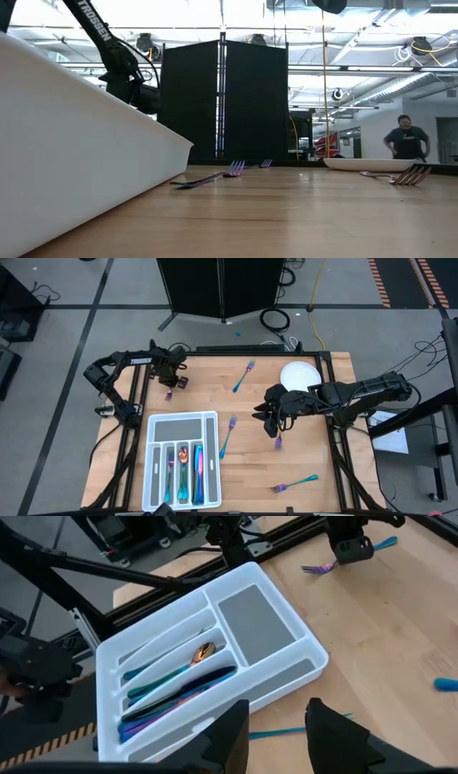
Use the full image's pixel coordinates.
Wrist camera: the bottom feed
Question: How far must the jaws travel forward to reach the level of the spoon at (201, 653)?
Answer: 359 mm.

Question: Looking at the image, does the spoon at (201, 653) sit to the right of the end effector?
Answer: No.

